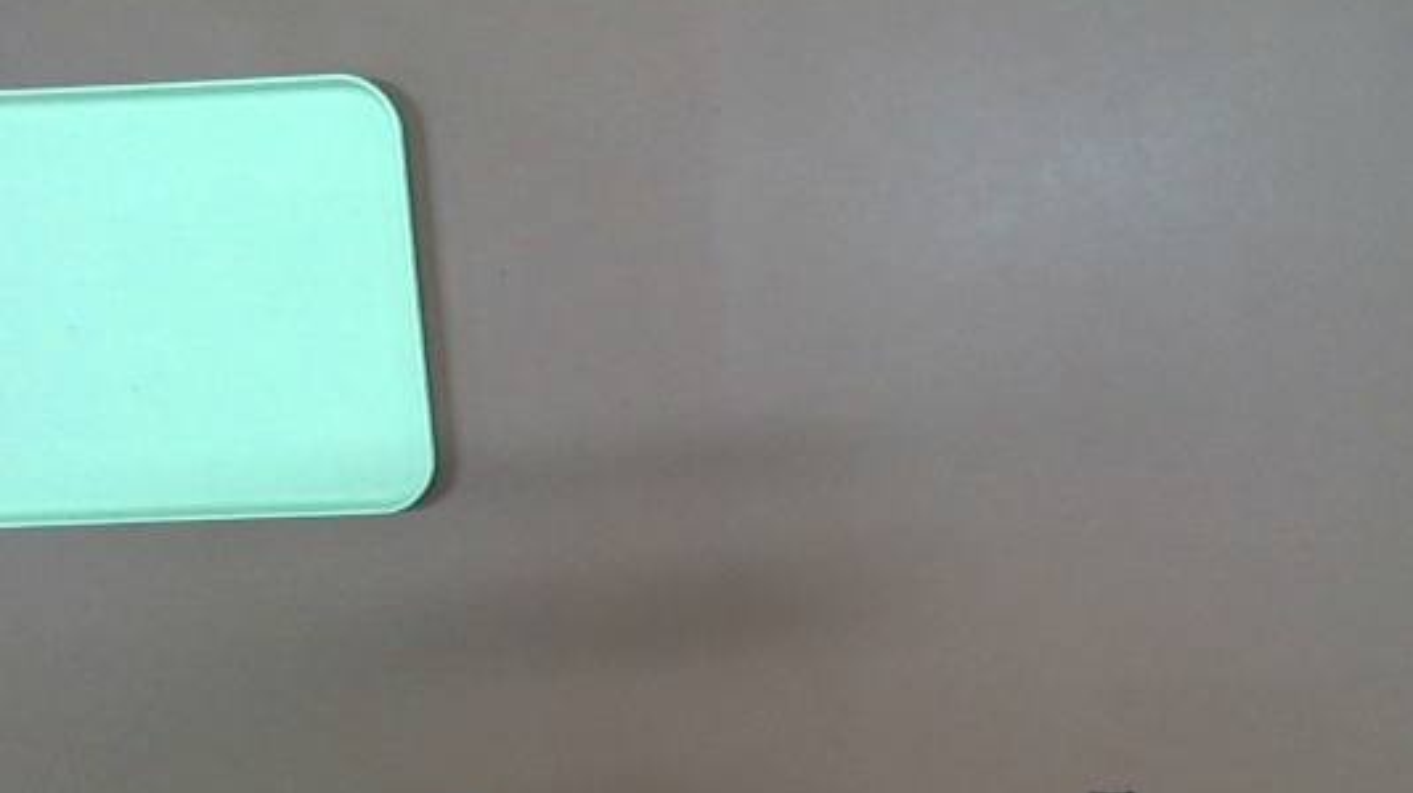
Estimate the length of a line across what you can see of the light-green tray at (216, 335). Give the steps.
True span ≈ 26.7 cm
Edges: (202, 83), (218, 518)
Apparent span = √((218 - 202)² + (518 - 83)²) = 435 px
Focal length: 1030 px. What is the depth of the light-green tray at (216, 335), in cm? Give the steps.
Distance = focal length × true span / apparent span = 1030 × 26.7 / 435 = 63.2 cm
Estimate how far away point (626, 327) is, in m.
0.630
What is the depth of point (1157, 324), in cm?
62.0
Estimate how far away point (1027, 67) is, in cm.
60.1
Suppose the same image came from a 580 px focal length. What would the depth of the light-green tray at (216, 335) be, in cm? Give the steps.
Distance = focal length × true span / apparent span = 580 × 26.7 / 435 = 35.6 cm
